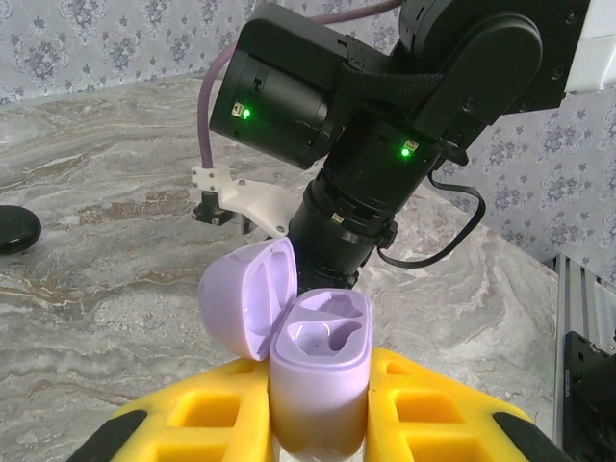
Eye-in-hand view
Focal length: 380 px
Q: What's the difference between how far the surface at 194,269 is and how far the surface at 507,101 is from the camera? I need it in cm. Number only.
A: 21.4
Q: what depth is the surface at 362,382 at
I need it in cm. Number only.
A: 6.9
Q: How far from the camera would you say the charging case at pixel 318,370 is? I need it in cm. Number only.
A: 6.5
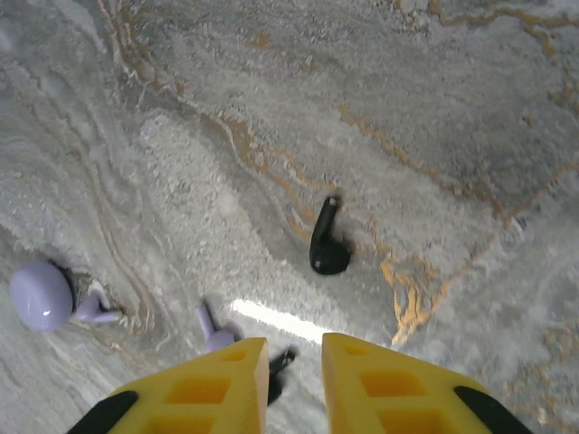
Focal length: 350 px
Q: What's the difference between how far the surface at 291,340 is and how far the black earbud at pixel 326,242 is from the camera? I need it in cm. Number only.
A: 2.4
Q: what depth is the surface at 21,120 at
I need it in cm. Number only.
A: 23.2
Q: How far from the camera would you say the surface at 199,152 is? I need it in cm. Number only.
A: 17.3
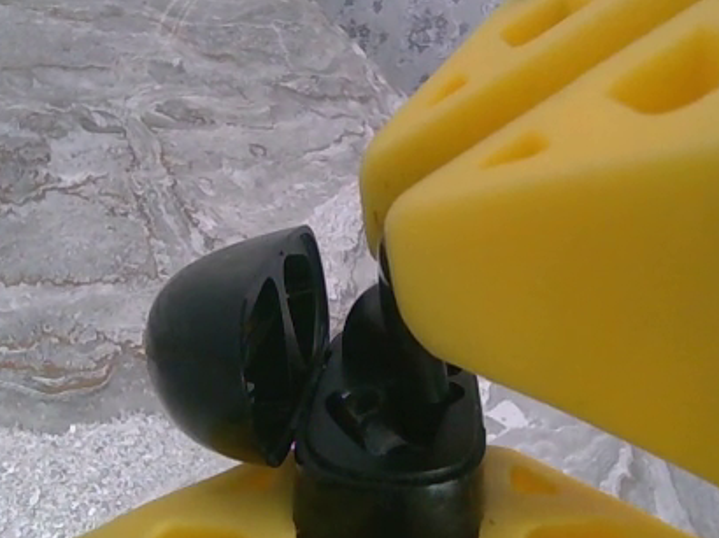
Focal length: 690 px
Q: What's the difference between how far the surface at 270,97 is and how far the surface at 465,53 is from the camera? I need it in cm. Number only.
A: 41.9
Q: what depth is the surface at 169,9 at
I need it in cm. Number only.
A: 49.1
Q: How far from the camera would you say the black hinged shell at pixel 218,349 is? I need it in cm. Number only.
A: 6.7
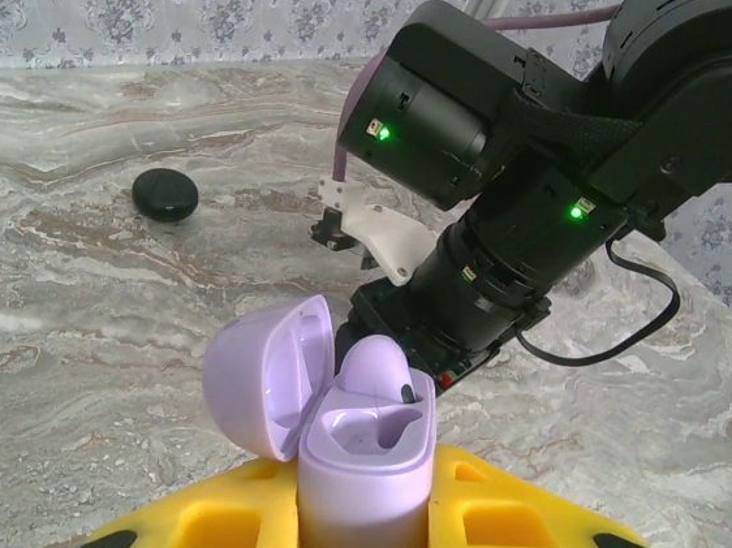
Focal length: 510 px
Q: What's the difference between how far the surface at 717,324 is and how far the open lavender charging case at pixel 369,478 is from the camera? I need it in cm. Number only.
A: 51.4
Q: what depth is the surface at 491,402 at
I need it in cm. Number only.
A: 39.2
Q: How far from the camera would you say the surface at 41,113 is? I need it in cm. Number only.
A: 42.3
